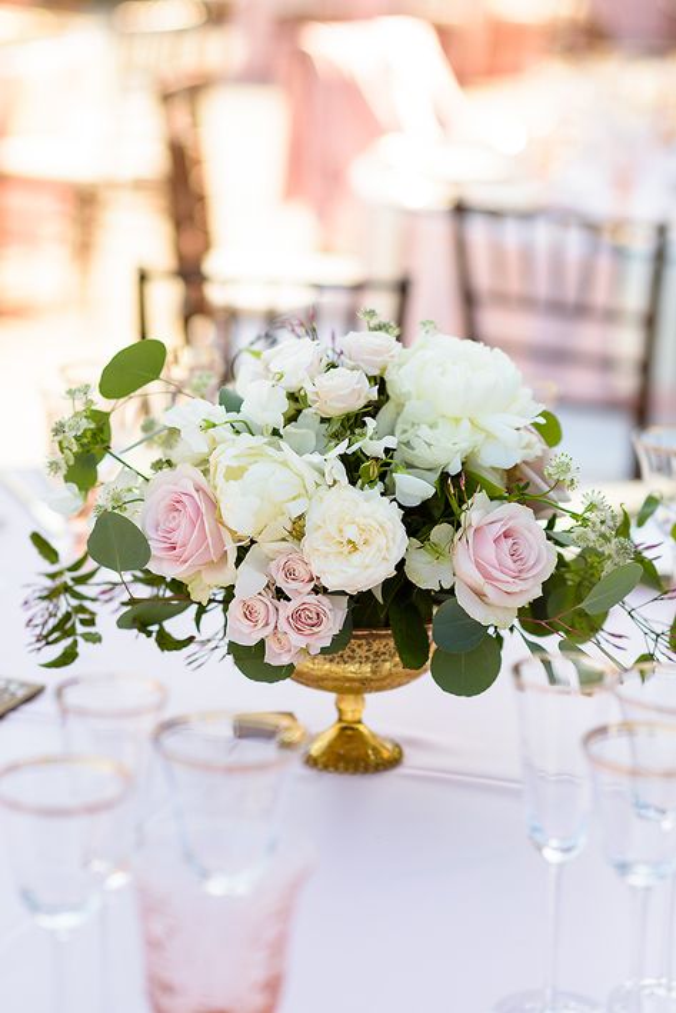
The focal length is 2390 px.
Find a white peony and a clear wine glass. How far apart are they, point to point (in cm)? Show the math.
White peony: pixel (459, 405), depth ≈ 182.3 cm
Clear wine glass: pixel (558, 790), depth ≈ 157.1 cm
Gap across the image ≈ 26.9 cm
Depth gap = 182.3 - 157.1 = 25.2 cm
Straight-line distance = √(gap across the image² + depth gap²) = √(26.9² + 25.2²) = 36.9 cm
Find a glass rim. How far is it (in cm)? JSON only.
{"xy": [225, 766], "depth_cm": 143.3}
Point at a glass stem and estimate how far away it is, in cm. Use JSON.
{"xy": [552, 933], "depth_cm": 160.6}
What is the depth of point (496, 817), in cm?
195.5
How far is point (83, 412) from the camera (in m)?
1.905
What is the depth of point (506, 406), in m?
1.852
